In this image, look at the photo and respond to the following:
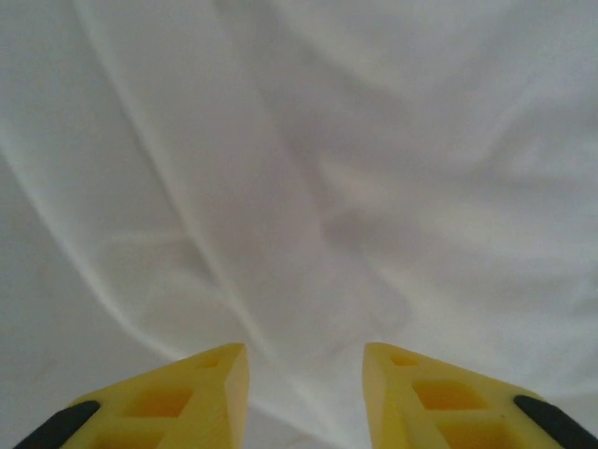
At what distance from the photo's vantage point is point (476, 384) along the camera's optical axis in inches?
2.67

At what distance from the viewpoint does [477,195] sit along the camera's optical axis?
137 millimetres

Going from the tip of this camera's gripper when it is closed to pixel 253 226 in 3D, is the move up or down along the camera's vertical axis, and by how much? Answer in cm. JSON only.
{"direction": "up", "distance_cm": 3.4}

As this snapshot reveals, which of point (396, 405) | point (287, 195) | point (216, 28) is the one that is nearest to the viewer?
point (396, 405)

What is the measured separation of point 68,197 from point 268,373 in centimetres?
9.5

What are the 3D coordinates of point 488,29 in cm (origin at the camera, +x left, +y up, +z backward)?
(-6.0, 6.2, -11.5)

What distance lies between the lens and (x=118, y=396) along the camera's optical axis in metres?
0.066

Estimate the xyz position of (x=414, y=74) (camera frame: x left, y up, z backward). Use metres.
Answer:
(-0.036, 0.047, -0.115)

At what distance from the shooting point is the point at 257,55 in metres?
0.102

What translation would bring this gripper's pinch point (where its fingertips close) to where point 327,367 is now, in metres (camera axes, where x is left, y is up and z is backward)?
(-0.010, -0.024, -0.058)

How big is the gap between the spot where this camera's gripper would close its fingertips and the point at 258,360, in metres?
0.053

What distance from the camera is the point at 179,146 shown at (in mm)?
106

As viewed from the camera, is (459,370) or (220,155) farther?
(220,155)

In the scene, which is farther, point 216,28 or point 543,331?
point 543,331

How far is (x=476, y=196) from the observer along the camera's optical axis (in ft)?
0.450

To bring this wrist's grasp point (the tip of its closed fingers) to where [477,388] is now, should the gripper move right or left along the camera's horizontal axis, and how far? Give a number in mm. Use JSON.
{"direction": "right", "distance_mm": 31}

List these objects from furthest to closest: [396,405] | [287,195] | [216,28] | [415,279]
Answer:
[415,279], [287,195], [216,28], [396,405]

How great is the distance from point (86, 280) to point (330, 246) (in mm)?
79

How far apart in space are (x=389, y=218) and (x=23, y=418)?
145 millimetres

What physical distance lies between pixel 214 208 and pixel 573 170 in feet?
0.451

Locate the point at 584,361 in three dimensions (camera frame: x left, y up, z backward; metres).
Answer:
(-0.144, -0.069, -0.183)

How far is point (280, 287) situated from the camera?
131 mm

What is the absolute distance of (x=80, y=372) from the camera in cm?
12.5

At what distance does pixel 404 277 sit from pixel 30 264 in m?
0.125

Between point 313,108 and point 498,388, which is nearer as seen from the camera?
point 498,388

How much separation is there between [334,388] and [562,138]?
0.438 ft

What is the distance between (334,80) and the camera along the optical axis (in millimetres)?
109
